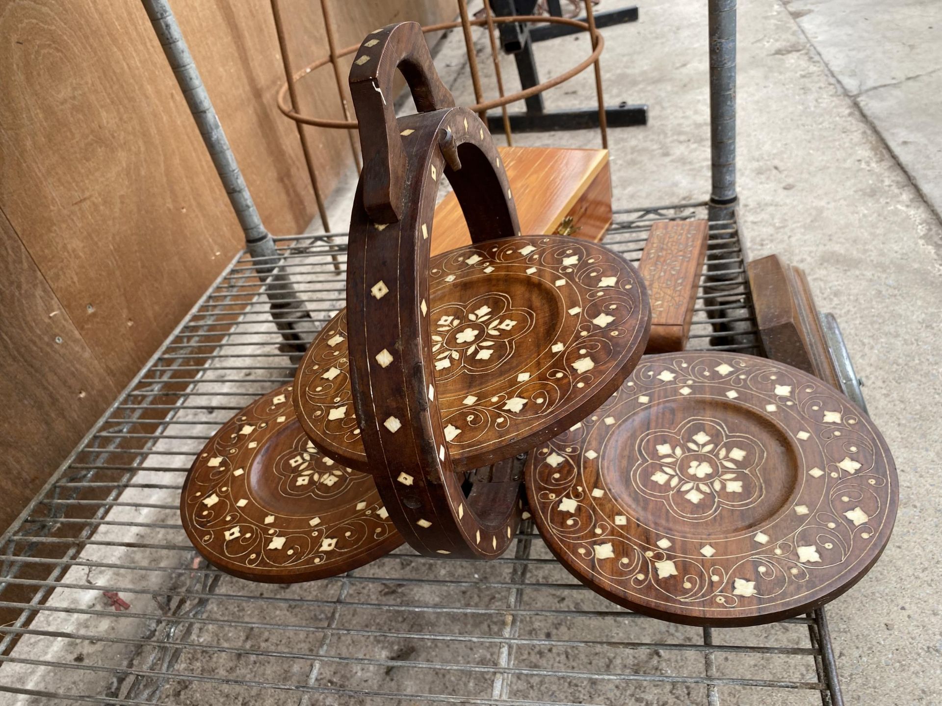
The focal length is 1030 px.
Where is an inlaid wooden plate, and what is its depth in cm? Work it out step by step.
Position in the image: (718, 492)
Opposite edges: (529, 495), (896, 490)
Size in the image = sqrt((896 - 529)**2 + (495 - 490)**2) = 367 px
Physical size ~ 23.0 cm
Depth = focal length * physical size / size in the image = 1030 * 23.0 / 367 = 64.6 cm
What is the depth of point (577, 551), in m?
0.63
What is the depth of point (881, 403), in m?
0.94
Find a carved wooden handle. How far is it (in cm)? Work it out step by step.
Position in the image: (411, 341)
Opposite edges: (422, 116), (422, 553)
Size in the image = 553 - 116 = 437 px
Physical size ~ 21.7 cm
Depth = focal length * physical size / size in the image = 1030 * 21.7 / 437 = 51.1 cm
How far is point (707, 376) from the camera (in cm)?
73.2
